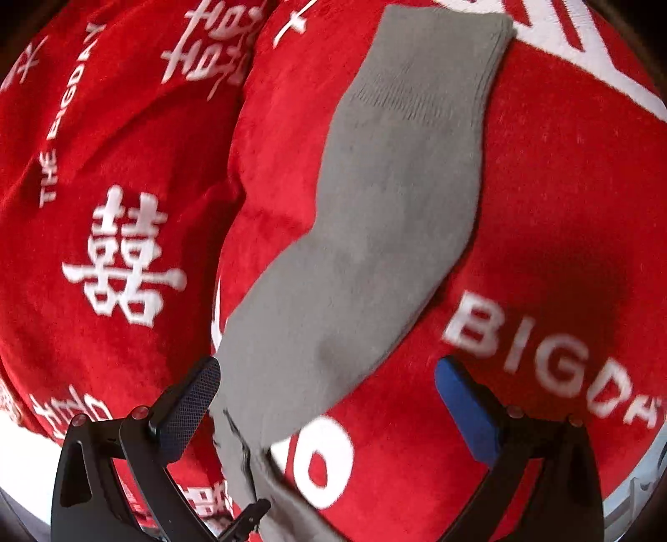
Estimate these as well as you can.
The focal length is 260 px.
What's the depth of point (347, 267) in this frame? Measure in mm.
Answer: 162
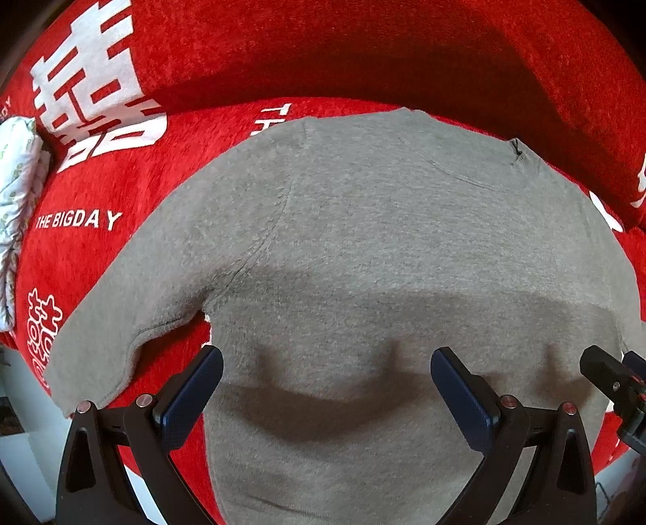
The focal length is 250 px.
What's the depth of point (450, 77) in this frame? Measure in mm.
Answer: 158
